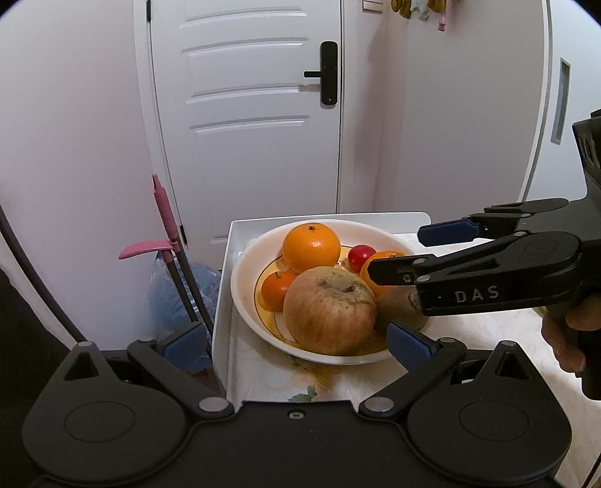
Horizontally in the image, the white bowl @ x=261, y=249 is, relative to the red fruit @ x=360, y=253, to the left.
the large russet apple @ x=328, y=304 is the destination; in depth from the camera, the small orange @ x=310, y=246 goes closer
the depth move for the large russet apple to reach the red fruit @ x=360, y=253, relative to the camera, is farther
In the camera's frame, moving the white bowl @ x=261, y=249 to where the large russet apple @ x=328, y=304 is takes 0.060 meters to the right, 0.041 meters down and 0.126 meters back.
